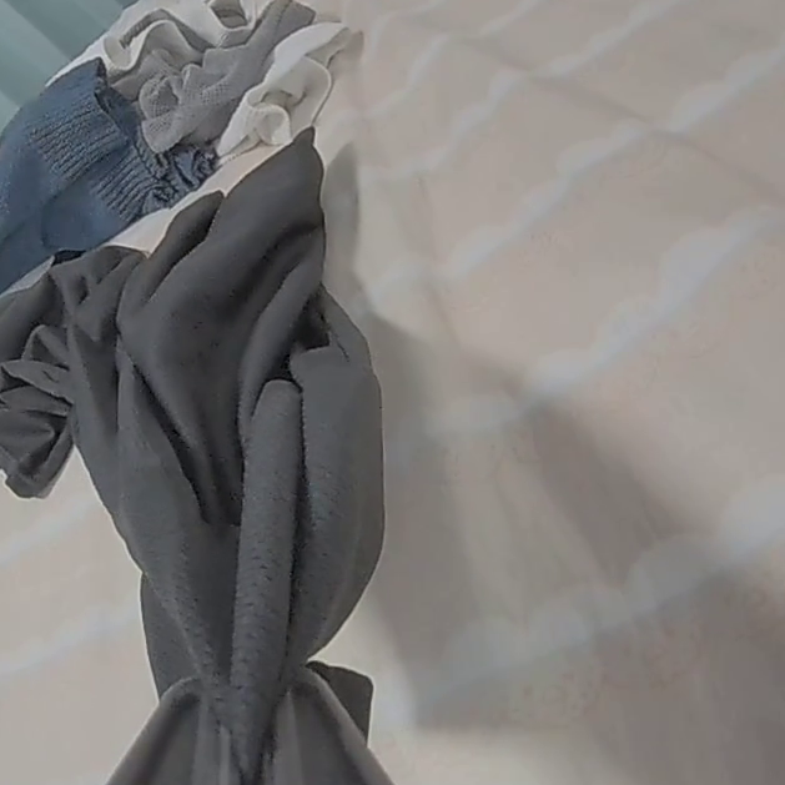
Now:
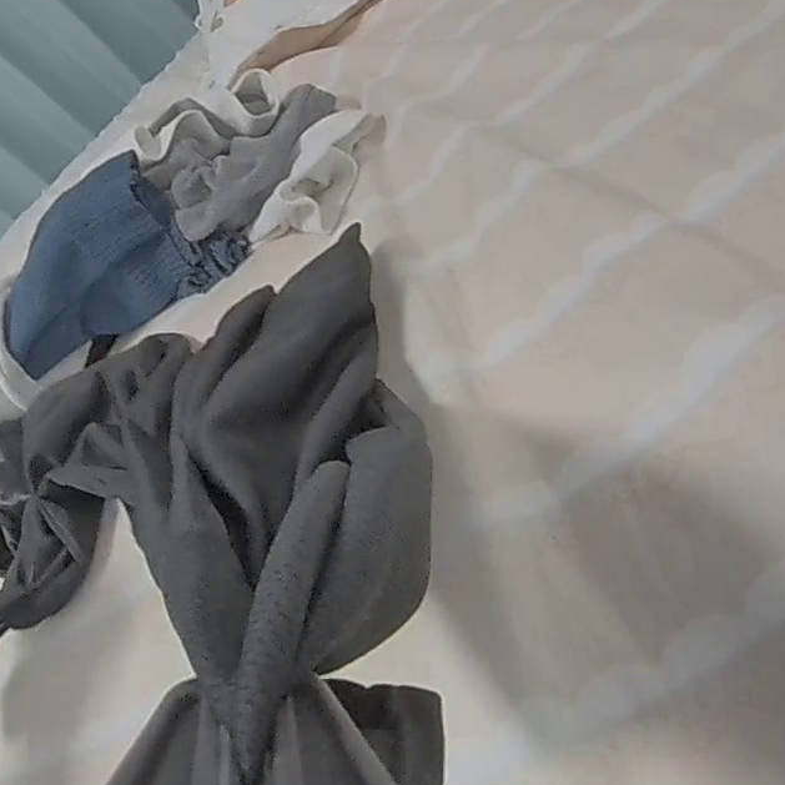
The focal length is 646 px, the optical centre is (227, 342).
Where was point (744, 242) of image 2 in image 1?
[730, 151]
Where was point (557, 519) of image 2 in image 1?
[518, 430]
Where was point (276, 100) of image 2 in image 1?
[253, 14]
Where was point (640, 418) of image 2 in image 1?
[612, 326]
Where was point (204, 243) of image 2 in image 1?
[169, 155]
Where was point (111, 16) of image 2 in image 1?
out of view
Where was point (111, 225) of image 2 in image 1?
[74, 134]
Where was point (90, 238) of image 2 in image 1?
[52, 148]
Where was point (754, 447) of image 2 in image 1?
[734, 358]
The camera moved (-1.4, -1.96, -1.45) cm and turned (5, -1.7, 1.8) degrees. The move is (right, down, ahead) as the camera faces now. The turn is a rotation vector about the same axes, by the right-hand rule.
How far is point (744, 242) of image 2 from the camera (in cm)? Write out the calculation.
Match in image 1: (730, 151)
Lens distortion: too large to triangulate
Estimated depth ≈ 20.7 cm
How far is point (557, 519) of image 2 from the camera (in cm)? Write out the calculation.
Match in image 1: (518, 430)
Lens distortion: too large to triangulate
Estimated depth ≈ 20.7 cm
